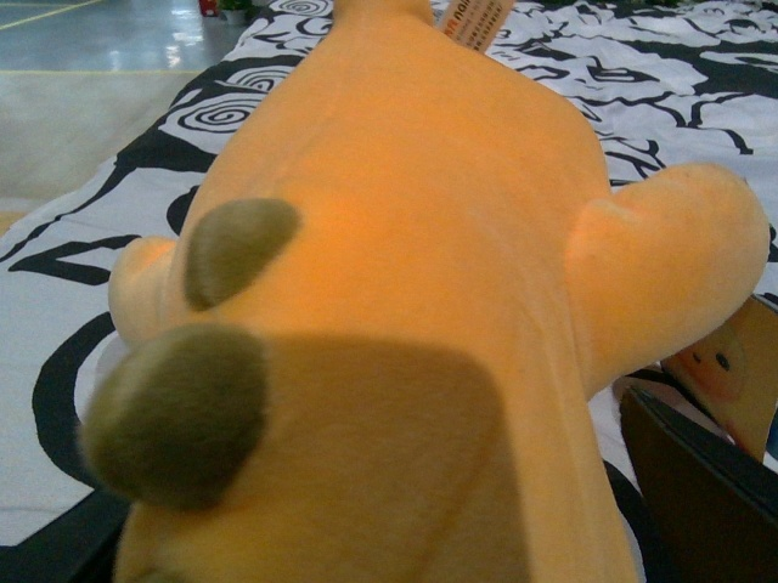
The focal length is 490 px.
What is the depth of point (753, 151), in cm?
41.5
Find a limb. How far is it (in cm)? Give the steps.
Location: (681, 255)
Edges: (622, 190), (695, 341)
Size in the image = √((695 − 622)² + (341 − 190)²) = 168 px
Actual size ≈ 4.1 cm
Depth = focal length × actual size / size in the image = 490 × 4.1 / 168 = 12.0 cm
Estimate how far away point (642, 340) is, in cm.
10.8
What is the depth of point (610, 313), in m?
0.103
